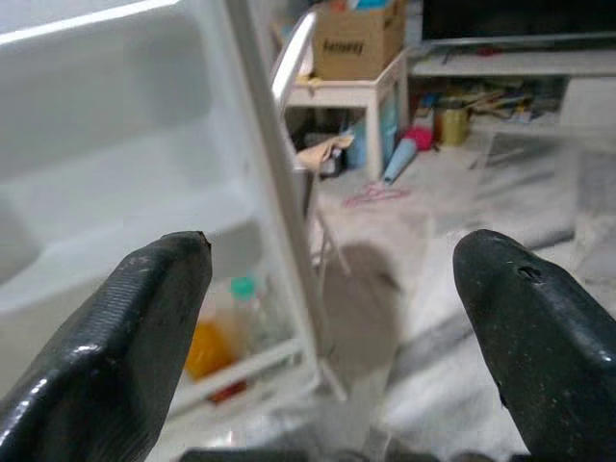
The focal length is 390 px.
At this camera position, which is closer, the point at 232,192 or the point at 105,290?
the point at 105,290

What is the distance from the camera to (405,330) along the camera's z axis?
104.5 cm

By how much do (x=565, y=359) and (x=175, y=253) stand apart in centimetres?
7.2

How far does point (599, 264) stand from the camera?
1126 mm

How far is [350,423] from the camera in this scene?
34.55 inches

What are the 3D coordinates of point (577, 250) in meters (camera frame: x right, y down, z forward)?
(0.818, 0.060, 1.184)

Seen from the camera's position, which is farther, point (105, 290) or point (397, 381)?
point (397, 381)

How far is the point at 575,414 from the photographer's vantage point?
0.061 meters

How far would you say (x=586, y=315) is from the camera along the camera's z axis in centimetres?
6.2

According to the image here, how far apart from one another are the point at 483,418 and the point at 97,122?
2.974ft

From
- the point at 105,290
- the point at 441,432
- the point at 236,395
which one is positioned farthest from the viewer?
the point at 441,432

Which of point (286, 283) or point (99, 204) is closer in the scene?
point (99, 204)

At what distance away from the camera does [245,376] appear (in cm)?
58.4

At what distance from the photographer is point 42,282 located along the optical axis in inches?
16.45

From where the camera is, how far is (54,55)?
307mm

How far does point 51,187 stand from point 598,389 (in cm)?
47.4

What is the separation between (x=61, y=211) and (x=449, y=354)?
2.916 feet

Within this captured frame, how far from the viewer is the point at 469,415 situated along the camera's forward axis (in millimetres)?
855

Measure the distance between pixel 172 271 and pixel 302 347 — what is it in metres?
0.542

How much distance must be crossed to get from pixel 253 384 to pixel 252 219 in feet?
0.973

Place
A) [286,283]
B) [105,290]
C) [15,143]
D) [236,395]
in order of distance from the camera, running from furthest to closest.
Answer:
[236,395], [286,283], [15,143], [105,290]

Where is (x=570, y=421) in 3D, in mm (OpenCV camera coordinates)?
(41, 30, 62)

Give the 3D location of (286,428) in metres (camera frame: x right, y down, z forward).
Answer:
(-0.052, 0.450, 0.888)
